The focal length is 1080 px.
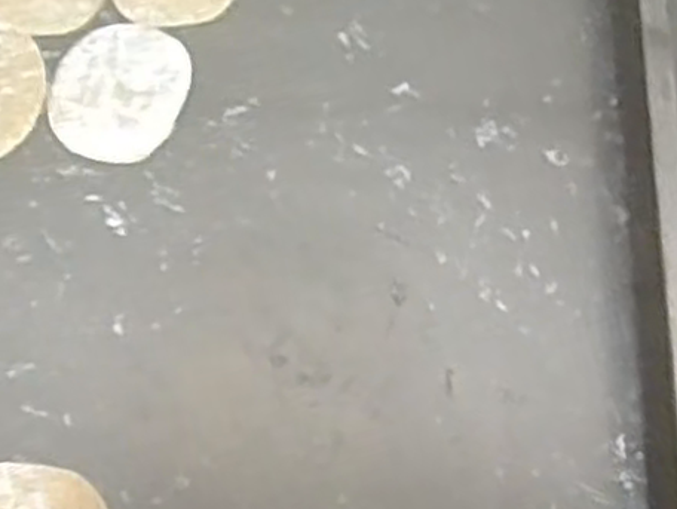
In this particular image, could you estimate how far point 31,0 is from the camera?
607mm

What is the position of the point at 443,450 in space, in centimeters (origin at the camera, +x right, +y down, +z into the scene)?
(4.9, 9.3, 50.7)

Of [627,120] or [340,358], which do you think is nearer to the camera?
[340,358]

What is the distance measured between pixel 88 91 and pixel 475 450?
27.9cm

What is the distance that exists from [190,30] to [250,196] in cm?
11.0

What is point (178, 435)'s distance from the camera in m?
0.504

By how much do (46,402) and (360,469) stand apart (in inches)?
5.98

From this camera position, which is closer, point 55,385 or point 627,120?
point 55,385

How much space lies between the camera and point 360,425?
1.679ft

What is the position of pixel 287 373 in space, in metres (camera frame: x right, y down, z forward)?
(-0.025, 0.058, 0.521)

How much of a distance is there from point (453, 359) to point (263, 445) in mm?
102

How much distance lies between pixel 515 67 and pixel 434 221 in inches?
4.31

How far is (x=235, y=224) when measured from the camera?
0.551 metres

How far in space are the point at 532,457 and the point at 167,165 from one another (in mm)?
237

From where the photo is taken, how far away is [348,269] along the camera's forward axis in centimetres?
54.4

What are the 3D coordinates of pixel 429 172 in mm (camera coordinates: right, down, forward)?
(48, -43, 571)

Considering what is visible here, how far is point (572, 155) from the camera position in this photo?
1.905 ft

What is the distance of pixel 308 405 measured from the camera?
51.4cm

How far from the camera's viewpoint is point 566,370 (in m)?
0.528

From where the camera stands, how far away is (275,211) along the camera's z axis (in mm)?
556

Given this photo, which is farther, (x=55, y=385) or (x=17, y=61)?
(x=17, y=61)
